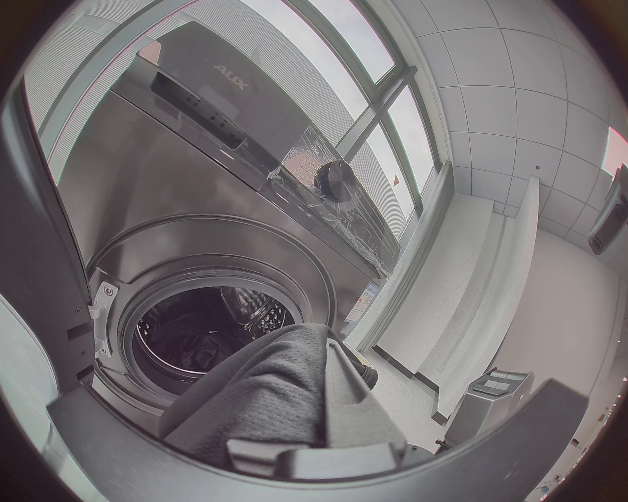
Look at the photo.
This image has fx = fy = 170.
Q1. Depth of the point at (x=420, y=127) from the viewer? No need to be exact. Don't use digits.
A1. fifty-seven inches

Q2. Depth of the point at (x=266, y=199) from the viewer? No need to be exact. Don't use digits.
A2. seven inches

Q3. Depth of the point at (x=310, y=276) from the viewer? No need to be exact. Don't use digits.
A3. eleven inches

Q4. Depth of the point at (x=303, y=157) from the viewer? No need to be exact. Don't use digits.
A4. seven inches

